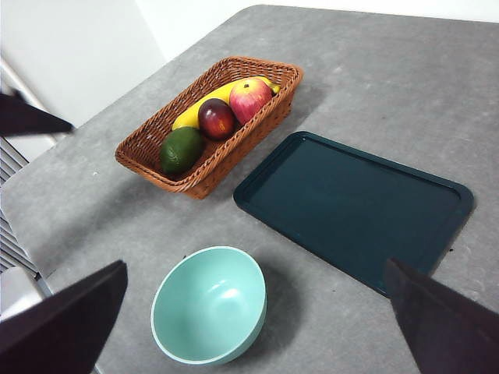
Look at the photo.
### Which is the farther of the woven brown wicker basket at pixel (257, 125) and the dark rectangular plastic tray at pixel (354, 207) from the gripper's fingertips?
the woven brown wicker basket

### Imagine sliding the woven brown wicker basket at pixel (257, 125) to where the pale teal ceramic bowl at pixel (210, 305) is: how far left/right, up/down and forward/back does it go, by the camera's axes?
54 millimetres left / 223 millimetres down / 114 millimetres back

